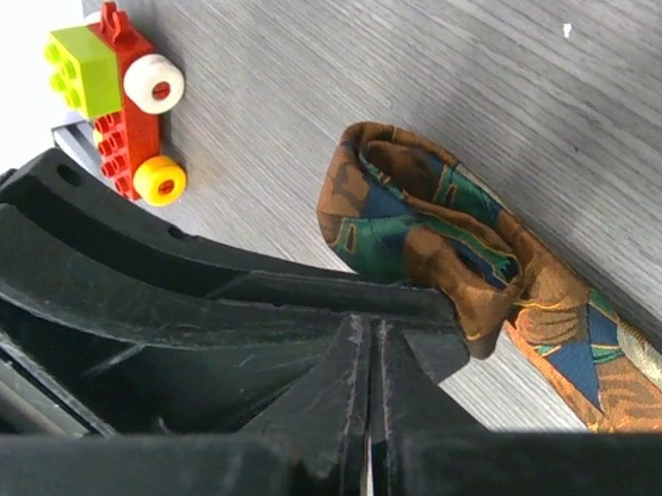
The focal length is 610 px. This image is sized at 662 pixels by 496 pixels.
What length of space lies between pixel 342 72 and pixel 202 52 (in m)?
0.10

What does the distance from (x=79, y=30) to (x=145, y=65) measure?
1.52 inches

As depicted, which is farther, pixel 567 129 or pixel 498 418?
pixel 498 418

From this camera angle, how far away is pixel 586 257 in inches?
6.73

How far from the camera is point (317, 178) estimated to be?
0.26 metres

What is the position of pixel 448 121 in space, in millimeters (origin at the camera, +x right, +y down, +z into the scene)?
(38, -40, 191)

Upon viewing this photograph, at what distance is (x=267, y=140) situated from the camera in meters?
0.28

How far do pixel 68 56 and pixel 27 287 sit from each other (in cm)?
20.6

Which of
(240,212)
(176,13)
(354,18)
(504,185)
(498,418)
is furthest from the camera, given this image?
(240,212)

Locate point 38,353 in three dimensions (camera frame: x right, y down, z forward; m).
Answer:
(-0.059, 0.022, 0.128)

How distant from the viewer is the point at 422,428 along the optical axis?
7.8cm

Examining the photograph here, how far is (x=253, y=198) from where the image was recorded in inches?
12.24

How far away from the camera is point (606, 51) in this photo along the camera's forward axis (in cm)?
14.3

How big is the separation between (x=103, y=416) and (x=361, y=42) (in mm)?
142

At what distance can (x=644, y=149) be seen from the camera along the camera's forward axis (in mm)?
145

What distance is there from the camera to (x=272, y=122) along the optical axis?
0.883ft

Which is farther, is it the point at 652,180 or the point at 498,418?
the point at 498,418

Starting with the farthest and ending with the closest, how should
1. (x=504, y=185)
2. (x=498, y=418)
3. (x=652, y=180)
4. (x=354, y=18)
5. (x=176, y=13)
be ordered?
1. (x=176, y=13)
2. (x=498, y=418)
3. (x=354, y=18)
4. (x=504, y=185)
5. (x=652, y=180)

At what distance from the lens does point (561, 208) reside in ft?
0.56

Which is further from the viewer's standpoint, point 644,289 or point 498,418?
point 498,418

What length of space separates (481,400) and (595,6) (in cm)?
15.1

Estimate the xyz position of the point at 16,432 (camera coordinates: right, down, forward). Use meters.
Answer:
(-0.068, 0.040, 0.137)

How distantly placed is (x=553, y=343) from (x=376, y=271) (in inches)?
2.22
